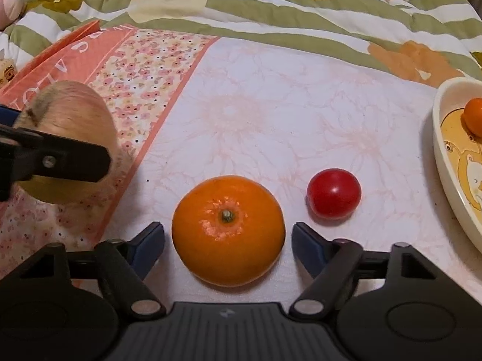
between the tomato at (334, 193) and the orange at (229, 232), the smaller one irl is the tomato.
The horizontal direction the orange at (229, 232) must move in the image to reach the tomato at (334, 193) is right.
